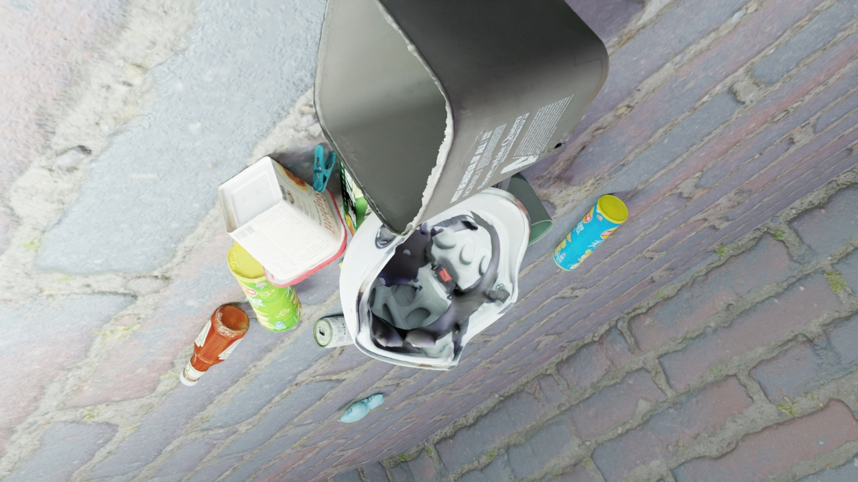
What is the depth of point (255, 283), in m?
0.86
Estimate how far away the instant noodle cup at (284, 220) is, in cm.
72.8
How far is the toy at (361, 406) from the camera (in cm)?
189.8
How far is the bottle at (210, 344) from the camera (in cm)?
100.7
